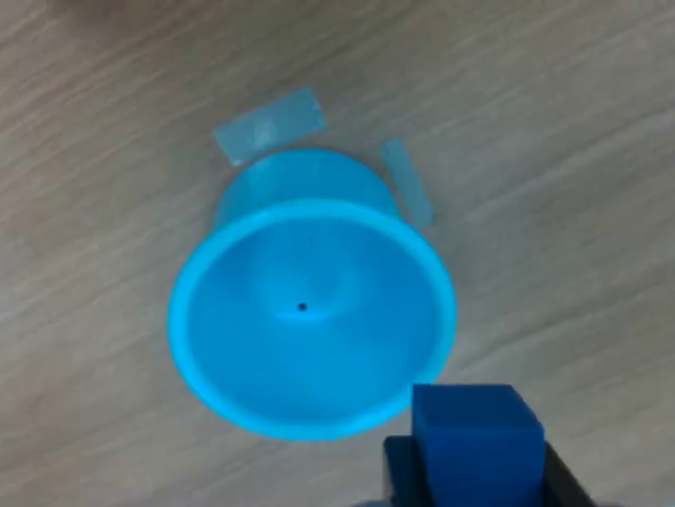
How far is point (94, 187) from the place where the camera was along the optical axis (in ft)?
0.889

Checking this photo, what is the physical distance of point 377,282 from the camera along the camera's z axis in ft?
0.938

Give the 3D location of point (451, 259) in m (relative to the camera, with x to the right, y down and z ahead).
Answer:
(0.054, 0.002, 0.300)

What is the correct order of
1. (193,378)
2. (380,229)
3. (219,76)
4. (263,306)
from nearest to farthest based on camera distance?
(380,229), (193,378), (219,76), (263,306)

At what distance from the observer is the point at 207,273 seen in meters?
0.215

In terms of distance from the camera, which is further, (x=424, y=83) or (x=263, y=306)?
(x=263, y=306)

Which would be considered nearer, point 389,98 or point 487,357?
point 389,98

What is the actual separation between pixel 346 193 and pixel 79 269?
5.59 inches

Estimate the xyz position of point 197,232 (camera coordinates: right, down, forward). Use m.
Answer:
(-0.061, -0.010, 0.284)

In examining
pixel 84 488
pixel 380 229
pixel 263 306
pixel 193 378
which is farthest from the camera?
pixel 84 488

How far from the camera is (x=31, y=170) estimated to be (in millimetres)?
266

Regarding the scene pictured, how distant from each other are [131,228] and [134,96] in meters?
0.058

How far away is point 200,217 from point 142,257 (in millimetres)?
33

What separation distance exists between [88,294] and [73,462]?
0.105 metres

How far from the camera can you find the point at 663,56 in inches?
10.33

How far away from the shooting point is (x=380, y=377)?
0.254m

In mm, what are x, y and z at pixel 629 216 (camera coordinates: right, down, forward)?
(133, -18, 296)

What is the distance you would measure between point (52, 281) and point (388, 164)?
15.8 centimetres

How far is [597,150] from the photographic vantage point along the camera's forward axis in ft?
0.917

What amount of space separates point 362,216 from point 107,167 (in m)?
0.123

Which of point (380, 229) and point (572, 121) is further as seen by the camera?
point (572, 121)

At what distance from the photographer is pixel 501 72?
0.261 m

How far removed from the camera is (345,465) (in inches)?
14.08
